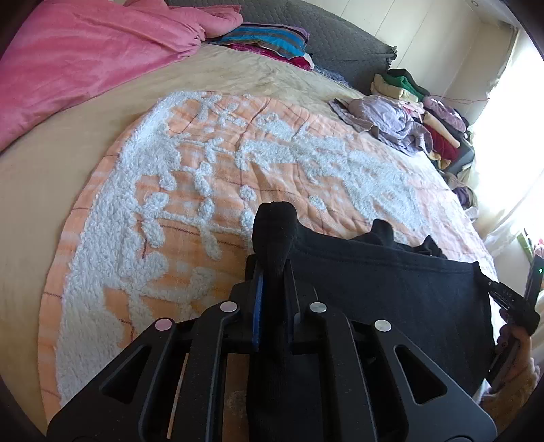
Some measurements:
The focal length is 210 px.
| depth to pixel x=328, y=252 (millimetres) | 153 |
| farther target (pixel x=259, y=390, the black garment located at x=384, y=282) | black garment located at x=384, y=282 |
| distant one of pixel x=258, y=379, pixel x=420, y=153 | pixel x=420, y=153 |
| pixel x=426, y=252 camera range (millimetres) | 224 |
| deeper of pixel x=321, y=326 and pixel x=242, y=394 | pixel x=242, y=394 |
